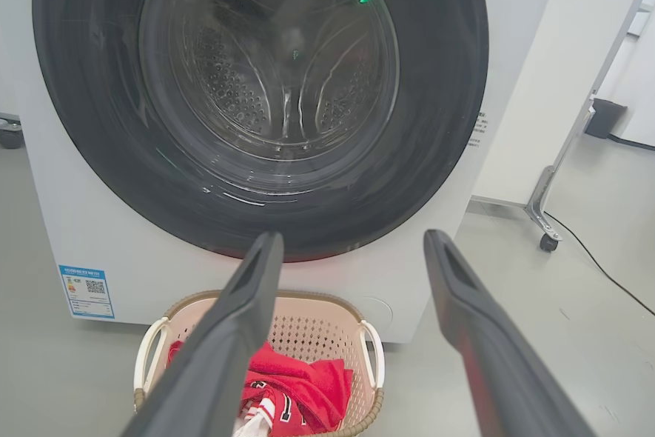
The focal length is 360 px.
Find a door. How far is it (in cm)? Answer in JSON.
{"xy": [449, 104], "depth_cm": 38.7}
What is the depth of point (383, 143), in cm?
44.7
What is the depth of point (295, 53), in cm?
43.8
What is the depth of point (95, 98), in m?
0.380
